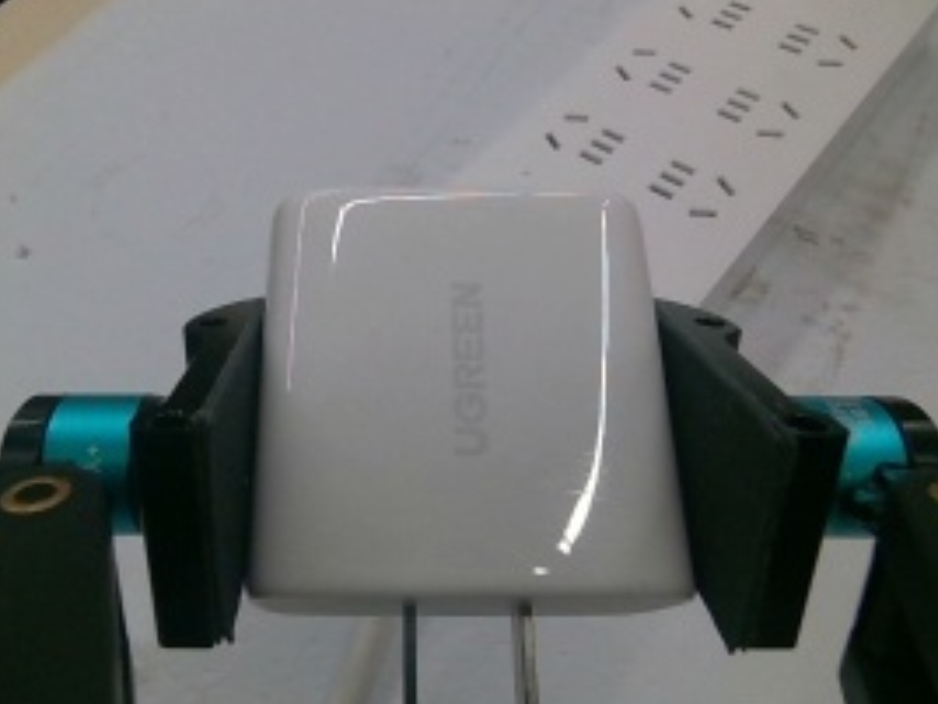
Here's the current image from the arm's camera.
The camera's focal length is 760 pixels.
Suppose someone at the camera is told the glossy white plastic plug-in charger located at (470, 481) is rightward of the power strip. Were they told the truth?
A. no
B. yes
A
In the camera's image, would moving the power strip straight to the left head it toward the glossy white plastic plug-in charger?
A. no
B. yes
B
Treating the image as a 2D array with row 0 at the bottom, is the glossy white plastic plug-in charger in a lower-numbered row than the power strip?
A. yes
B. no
A
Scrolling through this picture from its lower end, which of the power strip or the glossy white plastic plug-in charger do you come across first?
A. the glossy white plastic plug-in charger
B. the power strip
A
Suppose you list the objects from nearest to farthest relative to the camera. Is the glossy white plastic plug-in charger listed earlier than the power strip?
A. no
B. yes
B
